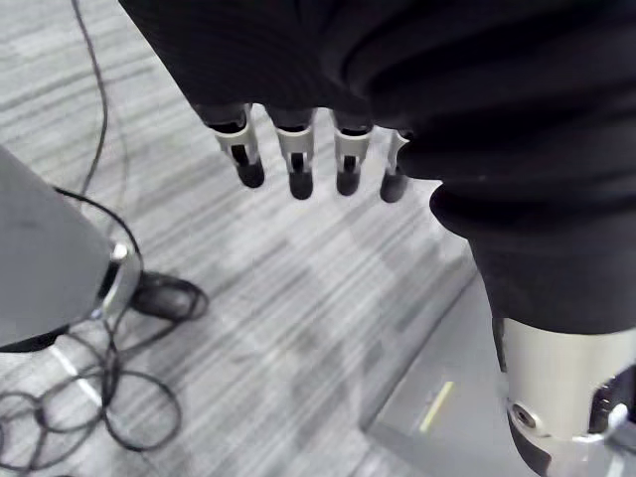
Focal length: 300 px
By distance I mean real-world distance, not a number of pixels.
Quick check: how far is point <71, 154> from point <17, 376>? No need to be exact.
34 cm.
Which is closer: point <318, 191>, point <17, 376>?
Point <17, 376>.
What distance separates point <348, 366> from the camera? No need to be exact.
59 cm.
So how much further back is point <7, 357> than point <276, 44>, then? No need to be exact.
35 cm.
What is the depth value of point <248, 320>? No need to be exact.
54 cm.
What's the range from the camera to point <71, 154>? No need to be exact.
49 cm.
